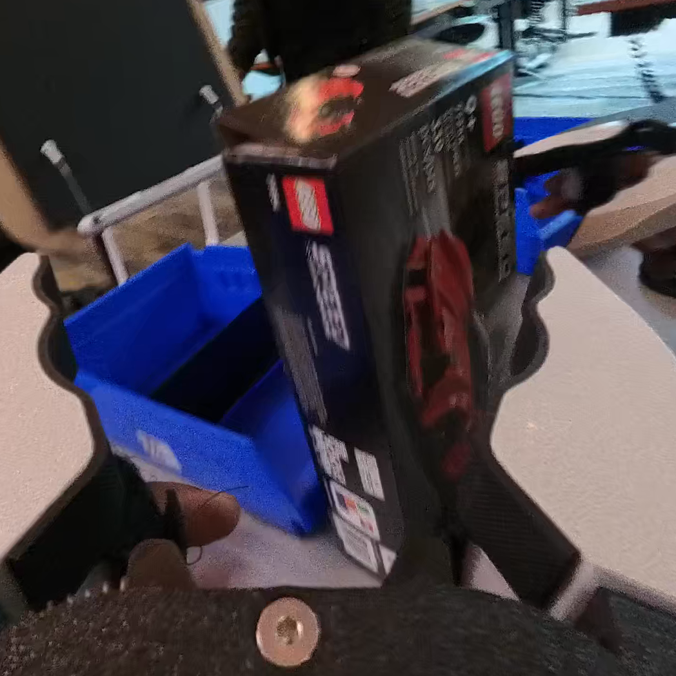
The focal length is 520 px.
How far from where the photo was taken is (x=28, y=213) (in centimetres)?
48.7

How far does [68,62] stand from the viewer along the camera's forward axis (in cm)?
49.4

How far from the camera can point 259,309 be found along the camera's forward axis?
48.2 centimetres

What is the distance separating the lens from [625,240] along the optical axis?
25.8cm

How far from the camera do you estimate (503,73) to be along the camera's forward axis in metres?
0.233

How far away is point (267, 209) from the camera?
7.64 inches

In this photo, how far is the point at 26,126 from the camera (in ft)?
1.560

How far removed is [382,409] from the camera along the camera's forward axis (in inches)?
8.97

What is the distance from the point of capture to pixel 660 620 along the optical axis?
62mm
